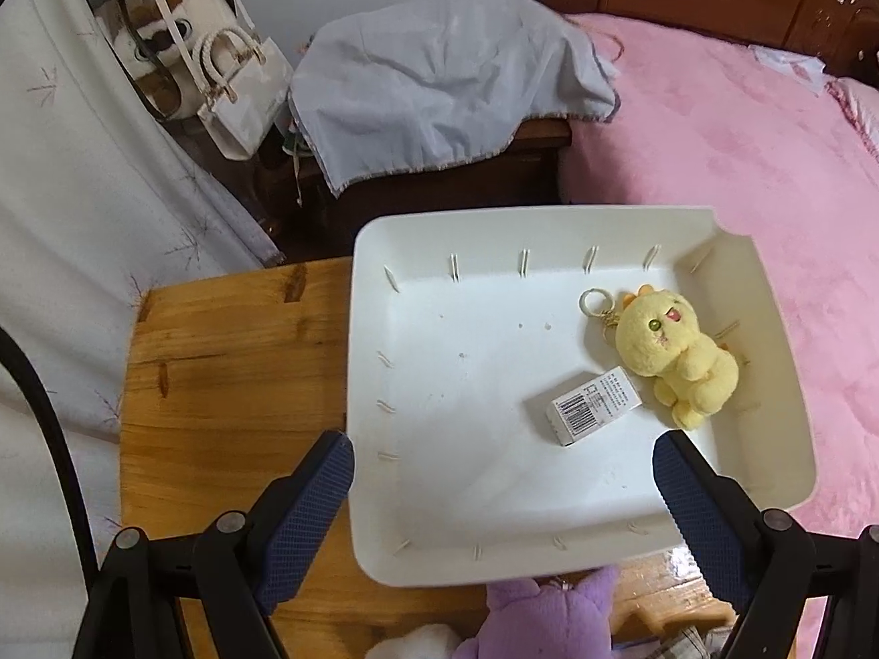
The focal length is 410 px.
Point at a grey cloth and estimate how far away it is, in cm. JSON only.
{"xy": [431, 70], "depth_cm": 58.5}
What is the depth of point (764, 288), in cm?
27.6
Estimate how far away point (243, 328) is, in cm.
33.2
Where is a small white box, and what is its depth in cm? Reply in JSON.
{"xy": [595, 406], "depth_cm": 28.2}
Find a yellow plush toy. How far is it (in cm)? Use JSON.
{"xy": [675, 354], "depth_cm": 28.1}
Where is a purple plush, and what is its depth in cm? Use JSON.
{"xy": [545, 633], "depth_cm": 19.7}
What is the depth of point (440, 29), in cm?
56.7
